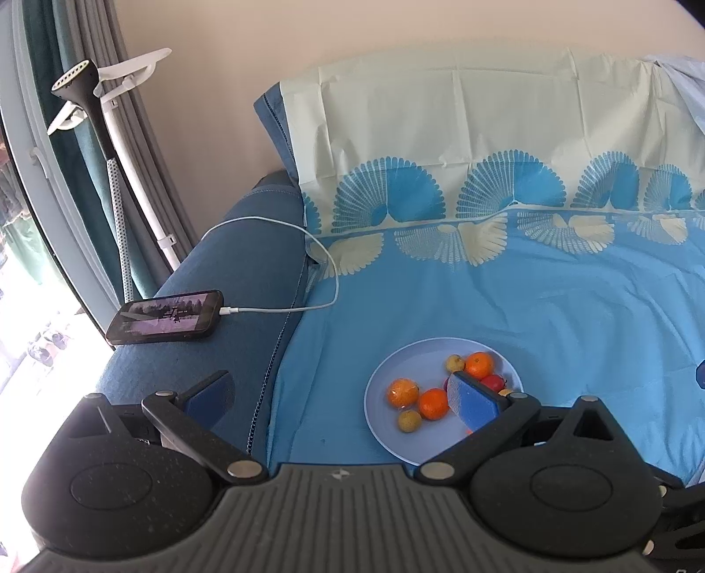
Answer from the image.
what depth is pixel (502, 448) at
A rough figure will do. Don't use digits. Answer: Seven centimetres.
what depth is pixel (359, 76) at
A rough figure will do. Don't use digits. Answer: Sixty centimetres.
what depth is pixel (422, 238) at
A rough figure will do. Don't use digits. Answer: Seventy centimetres.
